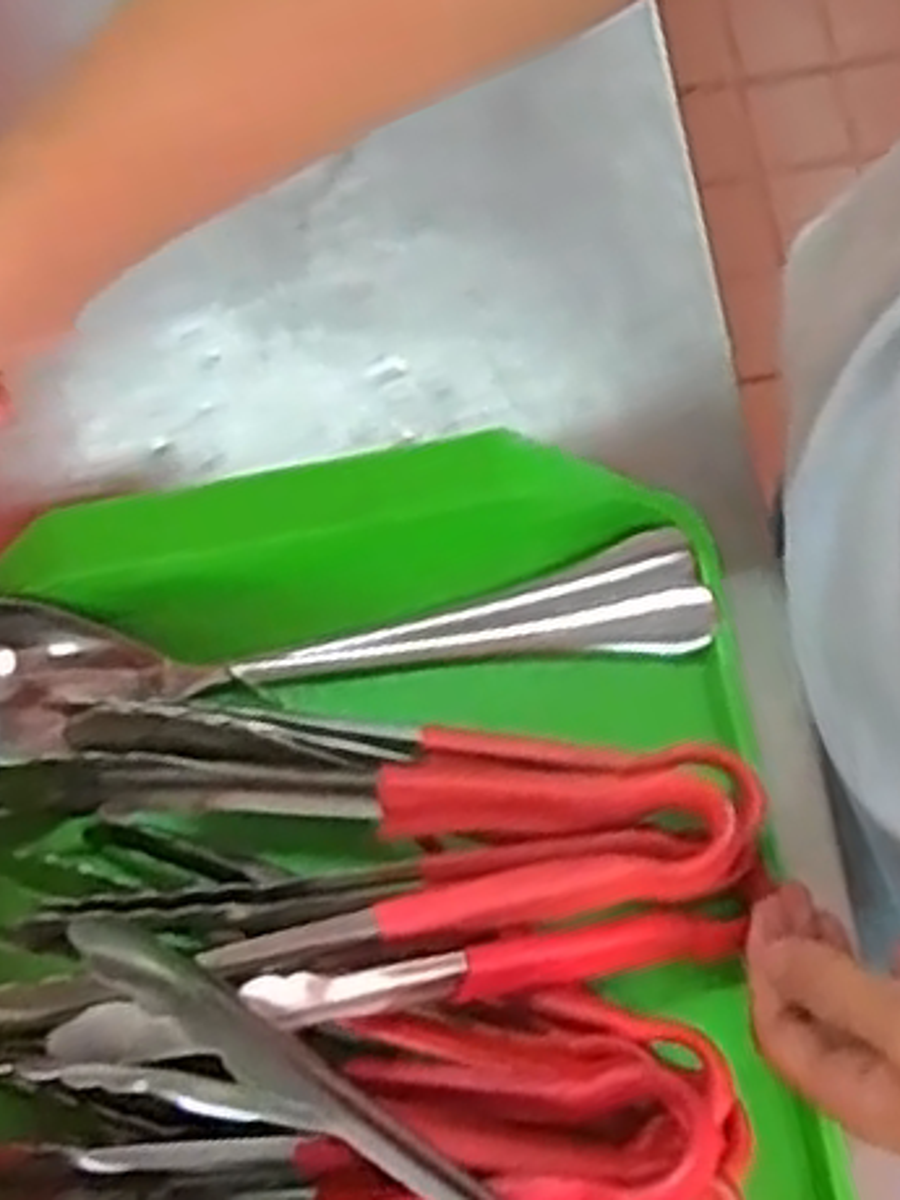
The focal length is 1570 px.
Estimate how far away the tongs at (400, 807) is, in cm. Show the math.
Opposite edges: (0, 793), (755, 854)
Physical size ≈ 24.4 cm
Apparent size = √((755 − 0)² + (854 − 793)²) = 757 px
Depth = focal length × physical size ÷ apparent size = 1570 × 24.4 ÷ 757 = 50.6 cm
